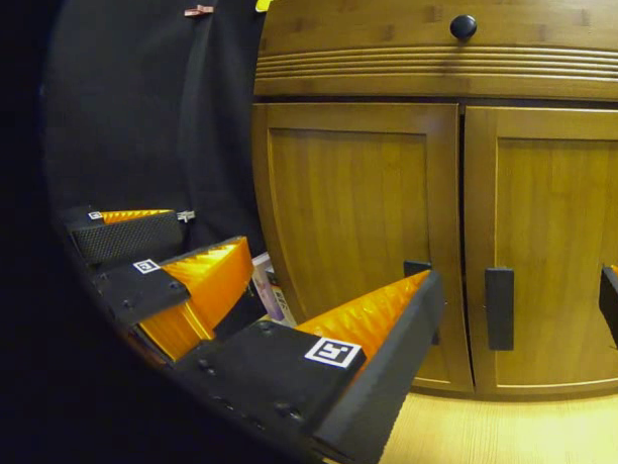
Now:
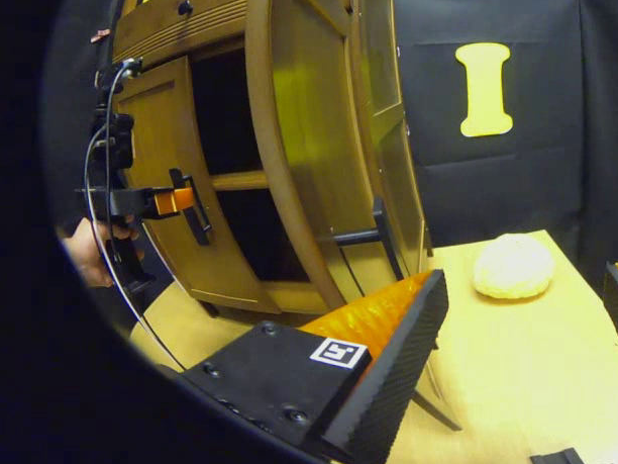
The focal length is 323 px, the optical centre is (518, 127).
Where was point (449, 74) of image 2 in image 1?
out of view
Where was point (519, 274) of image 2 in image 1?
out of view
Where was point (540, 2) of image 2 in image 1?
out of view
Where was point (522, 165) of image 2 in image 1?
out of view
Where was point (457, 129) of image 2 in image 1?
out of view
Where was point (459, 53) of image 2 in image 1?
out of view
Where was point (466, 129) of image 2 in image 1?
out of view
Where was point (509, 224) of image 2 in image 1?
out of view
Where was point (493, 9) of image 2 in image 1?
out of view
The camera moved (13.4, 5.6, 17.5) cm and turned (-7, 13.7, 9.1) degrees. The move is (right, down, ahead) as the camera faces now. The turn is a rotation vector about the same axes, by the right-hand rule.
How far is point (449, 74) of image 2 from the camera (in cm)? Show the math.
Match in image 1: out of view, so can't triangulate
Depth ~ 93.9 cm
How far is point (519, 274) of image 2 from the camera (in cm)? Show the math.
Match in image 1: out of view, so can't triangulate
Depth ~ 53.1 cm
